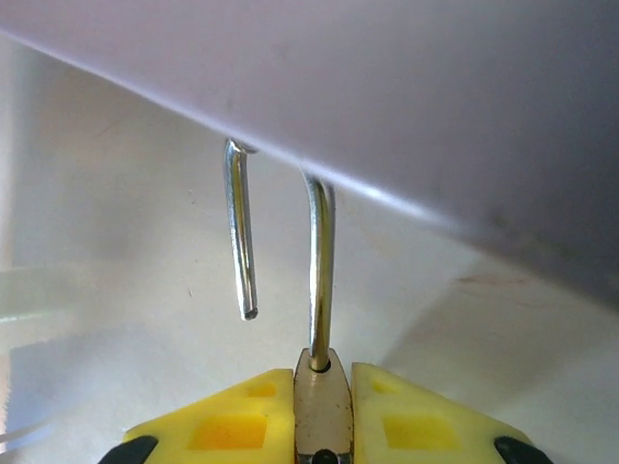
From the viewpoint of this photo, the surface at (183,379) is 16.1 centimetres away.
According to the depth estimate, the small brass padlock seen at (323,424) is 8.2 centimetres from the camera.
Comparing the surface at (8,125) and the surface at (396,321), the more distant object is the surface at (8,125).
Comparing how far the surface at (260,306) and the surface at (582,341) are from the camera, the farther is the surface at (260,306).
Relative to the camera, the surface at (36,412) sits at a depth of 25.7 centimetres.
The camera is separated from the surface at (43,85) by 23.0 centimetres.
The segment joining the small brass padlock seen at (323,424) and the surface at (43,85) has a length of 23.8 centimetres.
